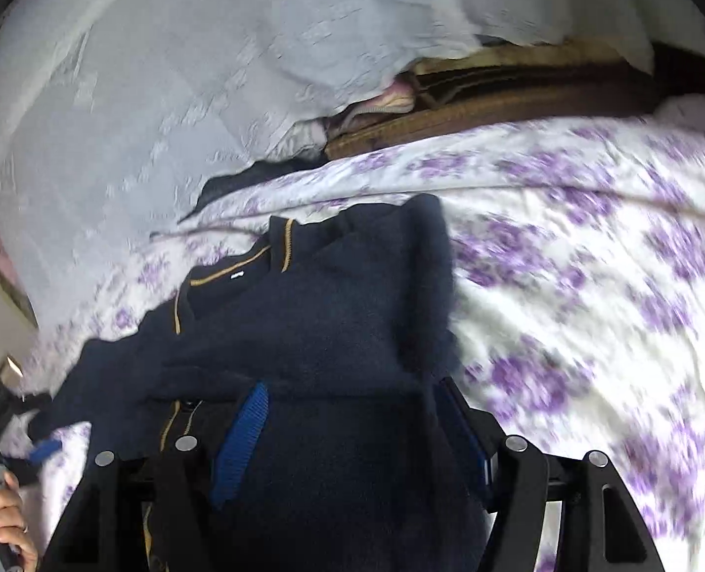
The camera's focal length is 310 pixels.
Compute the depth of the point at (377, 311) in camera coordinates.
16.5 cm

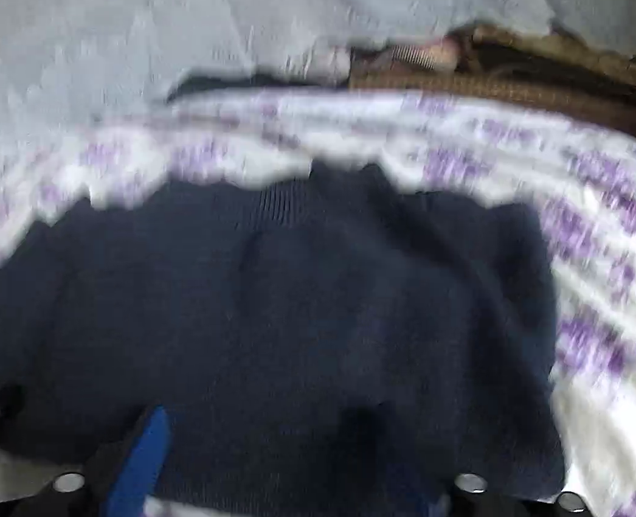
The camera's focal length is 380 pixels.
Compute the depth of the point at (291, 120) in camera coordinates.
33.5 cm

